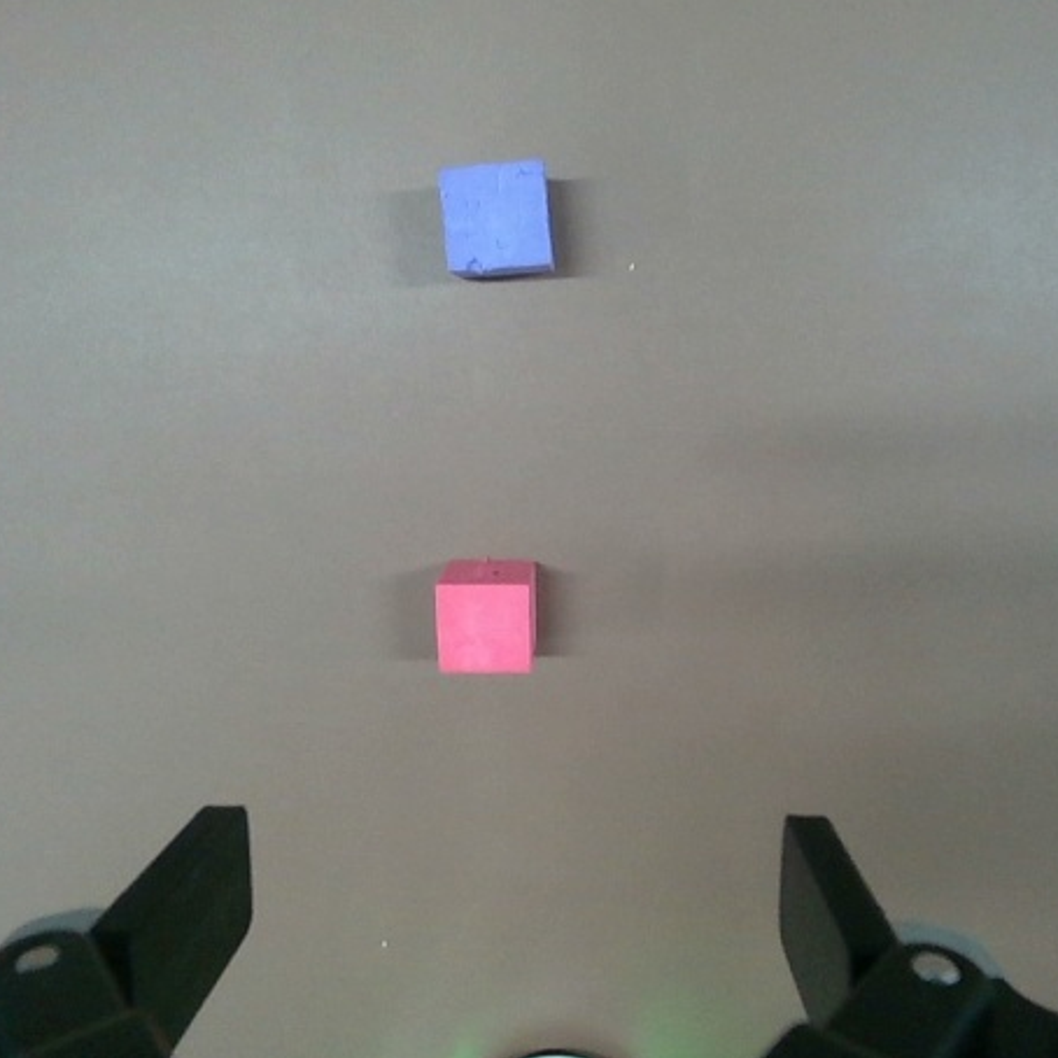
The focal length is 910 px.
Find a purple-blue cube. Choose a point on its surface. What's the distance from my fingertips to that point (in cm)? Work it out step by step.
Where the fingertips would meet: at (516, 866), depth ≈ 16.4 cm
Purple-blue cube: at (497, 213), depth ≈ 52.2 cm
Ahead = object depth - fingertip depth = 52.2 - 16.4 = 35.8 cm
Right of the fingertips ≈ -3.4 cm
Down from the fingertips ≈ -24.3 cm
Total distance = √(ahead² + right² + down²) = √(35.8² + (-3.4)² + (-24.3)²) = 43.4 cm
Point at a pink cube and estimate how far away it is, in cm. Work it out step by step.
Location: (485, 597)
Opposite edges: (487, 560), (487, 672)
Apparent span = 672 - 560 = 112 px
Real span ≈ 7.5 cm
Depth = focal length × real span / apparent span = 910 × 7.5 / 112 = 60.9 cm
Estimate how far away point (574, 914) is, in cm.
68.5
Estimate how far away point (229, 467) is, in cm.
61.5
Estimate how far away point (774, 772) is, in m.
0.659
